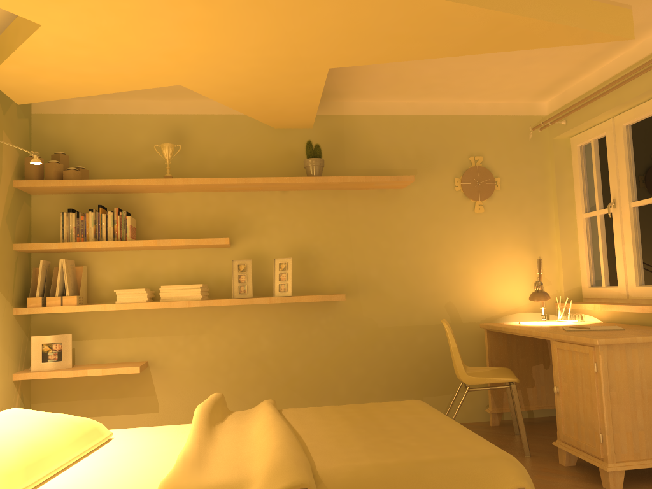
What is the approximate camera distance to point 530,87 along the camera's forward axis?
4.06 m

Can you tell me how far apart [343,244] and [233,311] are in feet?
3.02

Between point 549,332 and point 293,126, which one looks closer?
point 549,332

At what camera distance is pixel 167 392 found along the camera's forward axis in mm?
3858

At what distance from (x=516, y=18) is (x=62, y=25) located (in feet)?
6.34

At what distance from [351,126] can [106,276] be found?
2044 millimetres

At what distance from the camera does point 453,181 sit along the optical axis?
4268 mm

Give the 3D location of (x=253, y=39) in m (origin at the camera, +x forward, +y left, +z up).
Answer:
(2.56, 0.33, 0.93)

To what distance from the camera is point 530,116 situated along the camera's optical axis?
14.4 feet

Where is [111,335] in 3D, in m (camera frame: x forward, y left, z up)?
(3.84, 1.46, -0.62)

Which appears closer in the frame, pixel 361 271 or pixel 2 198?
pixel 2 198

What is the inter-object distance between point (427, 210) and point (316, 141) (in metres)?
0.97

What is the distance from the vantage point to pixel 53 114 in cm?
391

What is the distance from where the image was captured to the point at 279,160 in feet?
13.5

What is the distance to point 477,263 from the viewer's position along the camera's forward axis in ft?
13.9

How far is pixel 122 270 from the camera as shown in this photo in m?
3.88

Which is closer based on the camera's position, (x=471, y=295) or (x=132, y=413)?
(x=132, y=413)

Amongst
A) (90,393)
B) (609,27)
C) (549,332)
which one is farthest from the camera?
(90,393)

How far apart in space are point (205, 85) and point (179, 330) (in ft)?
5.60

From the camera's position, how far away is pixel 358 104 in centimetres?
422

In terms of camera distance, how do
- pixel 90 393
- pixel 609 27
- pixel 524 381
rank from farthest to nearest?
pixel 524 381
pixel 90 393
pixel 609 27

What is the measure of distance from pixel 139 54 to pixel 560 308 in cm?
319

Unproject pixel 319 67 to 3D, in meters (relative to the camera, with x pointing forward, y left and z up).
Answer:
(2.91, 0.03, 0.91)
